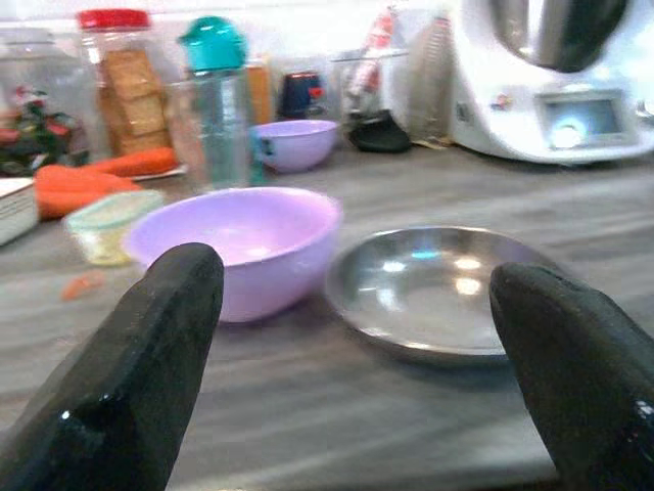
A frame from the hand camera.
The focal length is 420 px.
- Of point (x=59, y=133) and point (x=399, y=35), which sits deeper in the scene?
= point (x=399, y=35)
- What's the camera depth reading for point (x=203, y=286) in millimeters? Leave out the unit.
= 87
- How much more depth does point (x=263, y=62) have than point (x=96, y=299) in millimeters? Leave out the unit.
= 366
